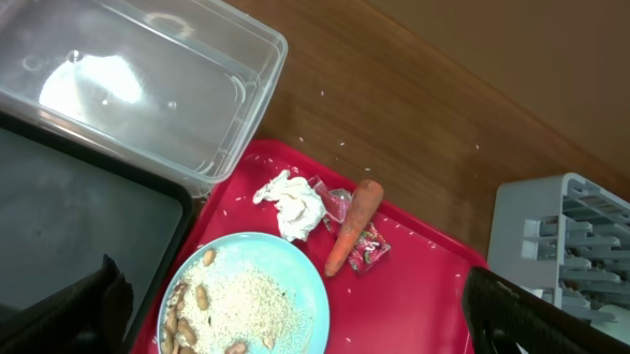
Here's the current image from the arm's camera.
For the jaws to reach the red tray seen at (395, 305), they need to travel 0.127 meters to the right, 0.292 meters down and 0.250 meters forward.
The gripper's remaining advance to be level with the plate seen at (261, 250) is 0.248 meters.
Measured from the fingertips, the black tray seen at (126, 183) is 0.347 meters away.
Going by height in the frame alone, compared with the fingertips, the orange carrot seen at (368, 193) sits higher.
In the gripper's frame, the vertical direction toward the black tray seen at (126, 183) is down.
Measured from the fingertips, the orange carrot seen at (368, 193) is 0.347 meters away.
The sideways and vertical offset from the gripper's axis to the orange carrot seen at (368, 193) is 0.088 meters to the right and 0.153 meters down.
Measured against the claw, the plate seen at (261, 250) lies left.
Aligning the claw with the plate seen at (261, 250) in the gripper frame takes 0.042 meters to the left and 0.200 meters down.
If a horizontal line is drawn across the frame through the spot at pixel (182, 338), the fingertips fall above it.
